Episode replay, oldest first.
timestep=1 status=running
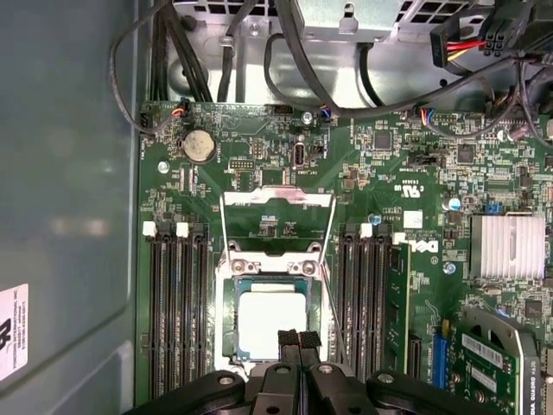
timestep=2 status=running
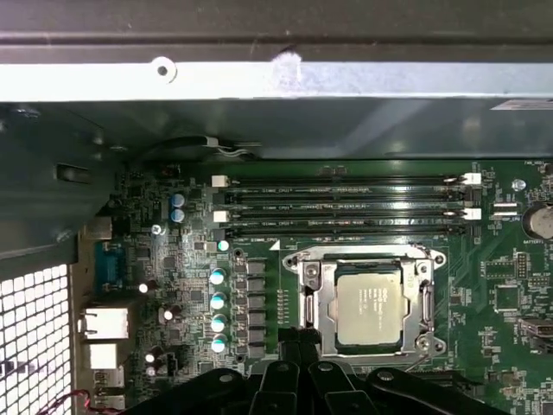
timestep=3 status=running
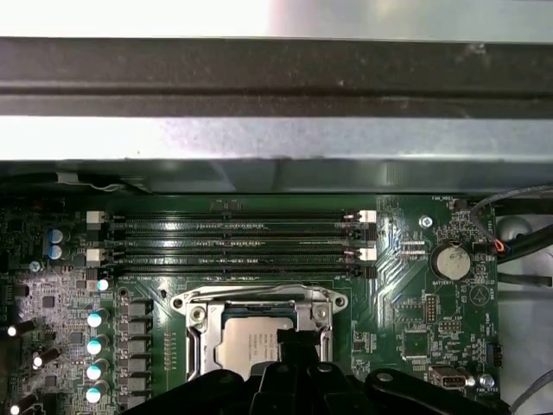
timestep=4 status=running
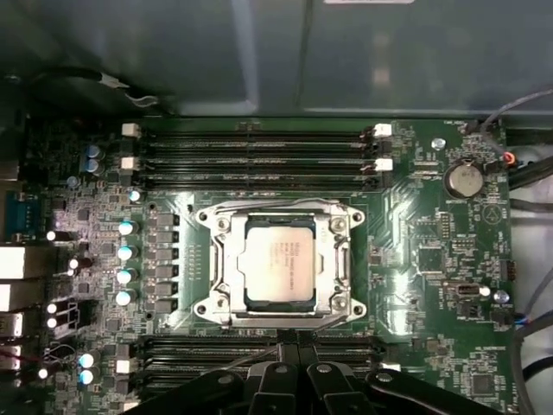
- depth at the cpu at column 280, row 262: 7.9 inches.
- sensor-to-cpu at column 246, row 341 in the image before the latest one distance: 7.5 inches.
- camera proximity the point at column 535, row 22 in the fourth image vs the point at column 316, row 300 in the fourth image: The point at column 535, row 22 in the fourth image.
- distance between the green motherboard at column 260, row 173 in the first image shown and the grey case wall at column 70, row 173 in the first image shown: 4.4 inches.
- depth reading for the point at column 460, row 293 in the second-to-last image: 8.0 inches.
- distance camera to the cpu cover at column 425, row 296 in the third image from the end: 8.2 inches.
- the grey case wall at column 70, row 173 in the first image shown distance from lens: 5.9 inches.
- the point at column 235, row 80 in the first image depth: 9.6 inches.
